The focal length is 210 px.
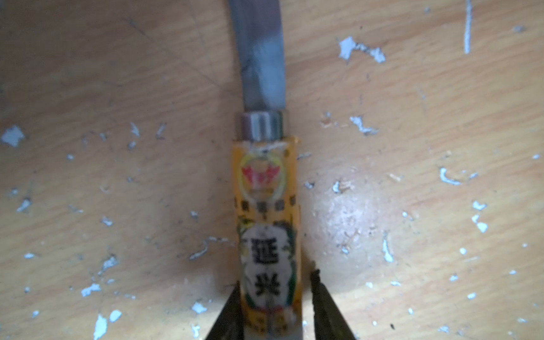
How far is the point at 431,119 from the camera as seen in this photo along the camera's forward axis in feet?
0.26

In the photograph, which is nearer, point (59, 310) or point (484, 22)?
point (484, 22)

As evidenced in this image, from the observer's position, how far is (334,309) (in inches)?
2.98

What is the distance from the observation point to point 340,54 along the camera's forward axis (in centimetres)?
7.1

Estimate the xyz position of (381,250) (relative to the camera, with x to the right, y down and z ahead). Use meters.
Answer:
(0.048, 0.033, 0.093)

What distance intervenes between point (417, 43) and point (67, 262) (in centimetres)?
15.2

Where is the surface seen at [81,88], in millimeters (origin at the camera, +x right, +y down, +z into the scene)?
(-62, -25, 70)

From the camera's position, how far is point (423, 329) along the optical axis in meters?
0.11

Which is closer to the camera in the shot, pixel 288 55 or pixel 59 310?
pixel 288 55

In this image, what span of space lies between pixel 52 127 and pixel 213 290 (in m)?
0.08

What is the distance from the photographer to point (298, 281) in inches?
3.01

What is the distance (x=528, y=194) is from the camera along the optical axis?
89 millimetres

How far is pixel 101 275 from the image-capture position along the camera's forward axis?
0.09m

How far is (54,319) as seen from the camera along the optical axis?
0.09 meters

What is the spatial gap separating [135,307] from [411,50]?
0.14 m

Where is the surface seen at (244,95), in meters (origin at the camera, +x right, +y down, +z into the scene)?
(-0.009, -0.024, 0.073)

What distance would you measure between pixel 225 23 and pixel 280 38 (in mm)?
18

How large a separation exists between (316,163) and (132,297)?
95 mm

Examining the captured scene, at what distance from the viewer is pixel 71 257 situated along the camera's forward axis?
8.6 centimetres

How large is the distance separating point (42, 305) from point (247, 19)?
0.14 meters
